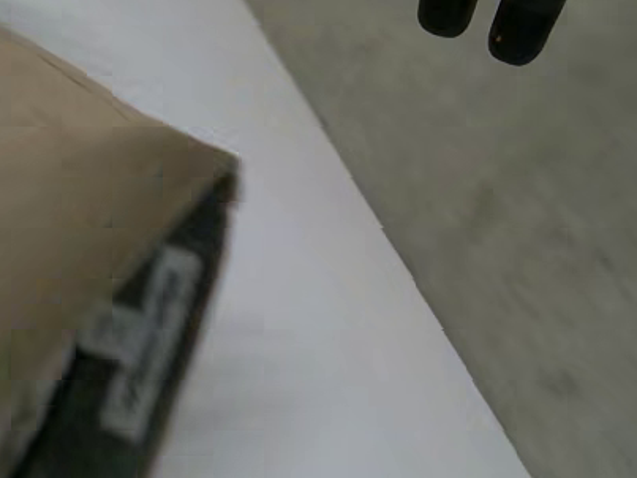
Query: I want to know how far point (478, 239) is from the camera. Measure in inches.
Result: approximately 25.9 inches
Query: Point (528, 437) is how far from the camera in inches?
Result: approximately 24.6 inches
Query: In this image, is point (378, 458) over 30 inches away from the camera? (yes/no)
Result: no
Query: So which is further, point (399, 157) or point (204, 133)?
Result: point (399, 157)
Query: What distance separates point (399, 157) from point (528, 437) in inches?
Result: approximately 12.3 inches
